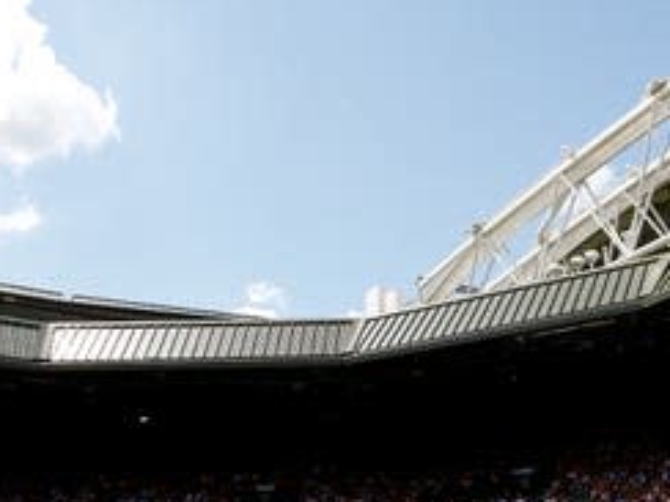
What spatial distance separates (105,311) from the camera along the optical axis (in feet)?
165

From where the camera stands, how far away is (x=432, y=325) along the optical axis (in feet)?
111

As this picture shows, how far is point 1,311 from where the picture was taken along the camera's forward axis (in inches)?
1885

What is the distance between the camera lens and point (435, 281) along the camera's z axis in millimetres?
42841

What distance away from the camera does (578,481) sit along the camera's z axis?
3308 cm

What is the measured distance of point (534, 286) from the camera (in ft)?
104

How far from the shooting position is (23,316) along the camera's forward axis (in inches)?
1903

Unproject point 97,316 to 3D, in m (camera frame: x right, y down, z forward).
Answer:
(-10.80, 3.05, 50.14)

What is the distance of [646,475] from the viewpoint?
30.9 metres

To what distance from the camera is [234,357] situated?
36.3m
